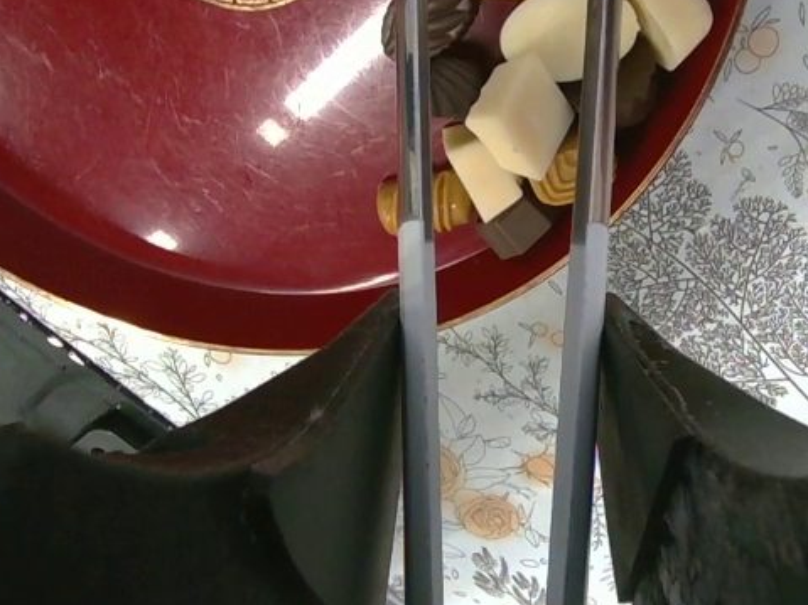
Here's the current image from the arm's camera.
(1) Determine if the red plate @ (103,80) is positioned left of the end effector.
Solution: Yes.
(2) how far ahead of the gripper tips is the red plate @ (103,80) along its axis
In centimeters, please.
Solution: 10.8
